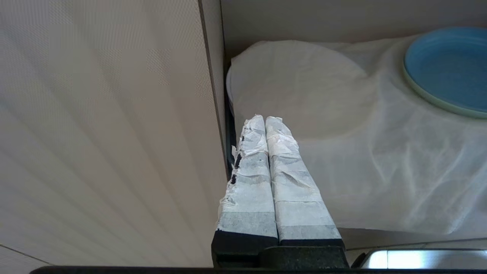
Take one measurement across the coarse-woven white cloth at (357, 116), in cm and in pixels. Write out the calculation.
Real size ≈ 35.6 cm
Endpoints: (357, 43), (357, 227)
Size in the image = 227 - 43 = 184 px
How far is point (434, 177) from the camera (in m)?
0.365
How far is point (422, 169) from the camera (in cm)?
35.8
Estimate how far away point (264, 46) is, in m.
0.471
